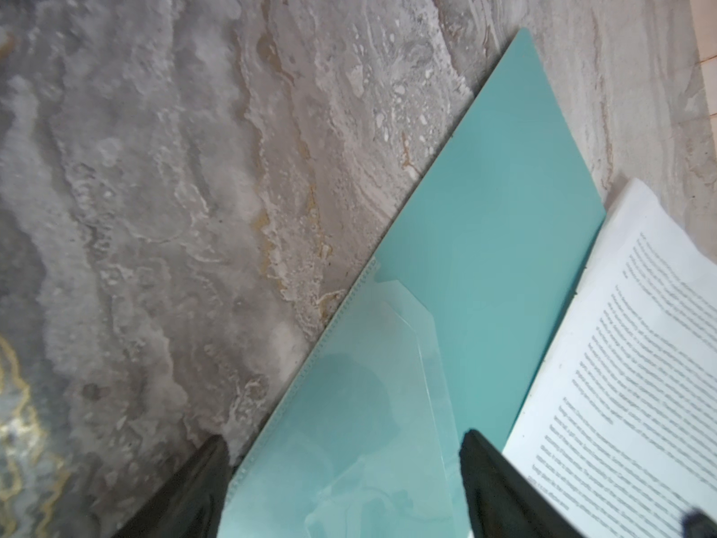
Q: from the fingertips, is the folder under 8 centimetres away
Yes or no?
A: Yes.
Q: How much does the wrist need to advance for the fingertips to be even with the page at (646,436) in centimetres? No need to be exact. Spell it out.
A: Seven centimetres.
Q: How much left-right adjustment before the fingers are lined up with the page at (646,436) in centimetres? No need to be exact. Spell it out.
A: Right twenty-one centimetres.
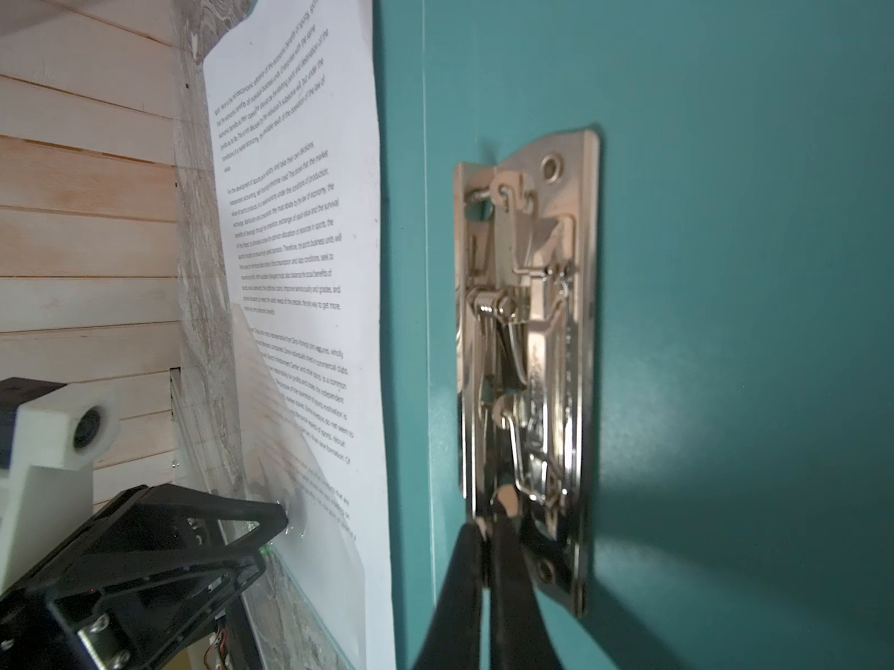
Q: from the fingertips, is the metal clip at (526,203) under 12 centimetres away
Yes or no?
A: Yes.
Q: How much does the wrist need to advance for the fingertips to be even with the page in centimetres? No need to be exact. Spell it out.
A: Fourteen centimetres.
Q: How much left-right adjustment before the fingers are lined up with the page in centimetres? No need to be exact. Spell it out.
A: Left eight centimetres.
